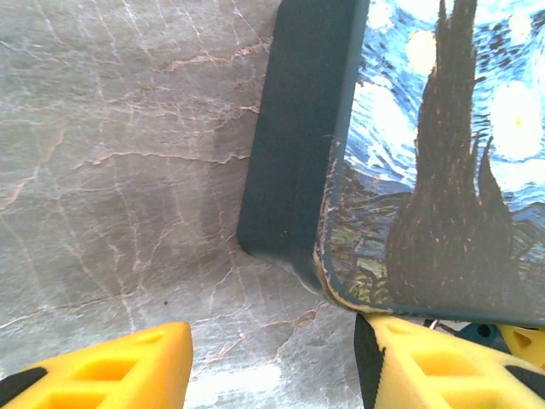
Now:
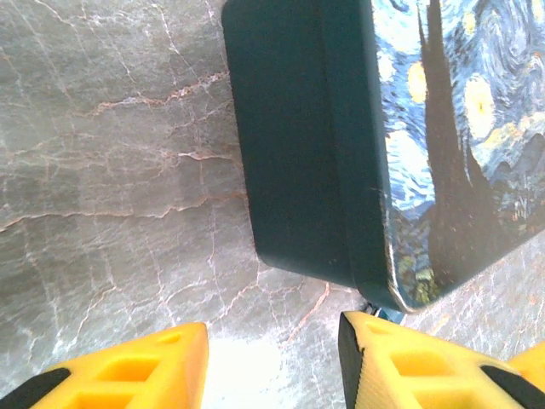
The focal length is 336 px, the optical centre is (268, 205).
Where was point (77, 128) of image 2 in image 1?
[156, 82]
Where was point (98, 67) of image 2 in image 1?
[173, 31]
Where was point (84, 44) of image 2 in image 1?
[163, 11]
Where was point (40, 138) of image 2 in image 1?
[127, 90]
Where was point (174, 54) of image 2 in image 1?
[238, 17]
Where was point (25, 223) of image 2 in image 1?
[115, 159]
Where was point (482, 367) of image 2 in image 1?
on the gripper
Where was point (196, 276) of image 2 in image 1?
hidden
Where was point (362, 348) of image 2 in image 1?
on the gripper
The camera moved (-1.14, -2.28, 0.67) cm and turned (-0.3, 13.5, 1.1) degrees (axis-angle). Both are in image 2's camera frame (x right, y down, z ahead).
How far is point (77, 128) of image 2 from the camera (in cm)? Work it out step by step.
In image 1: (156, 82)
Lens distortion: small
Corrected for the turn = (156, 82) rotated by (0.3, -13.5, -1.1) degrees = (55, 68)
Parallax in y = 68 - 128 = -60 px
Pixels from centre = 68 - 205 = -137 px
Depth = (focal length * move down - pixels from centre * move ahead) / parallax = (336 * (-2.28) - (-137) * 0.67) / (-60) = (-766.08 - (-91.79)) / (-60) = -674.29 / (-60) = 11.2 cm
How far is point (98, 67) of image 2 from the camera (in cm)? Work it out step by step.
In image 1: (173, 31)
Lens distortion: small
Corrected for the turn = (173, 31) rotated by (0.3, -13.5, -1.1) degrees = (75, 13)
Parallax in y = 13 - 67 = -54 px
Pixels from centre = 13 - 205 = -192 px
Depth = (focal length * move down - pixels from centre * move ahead) / parallax = (336 * (-2.28) - (-192) * 0.67) / (-54) = (-766.08 - (-128.64)) / (-54) = -637.44 / (-54) = 11.8 cm
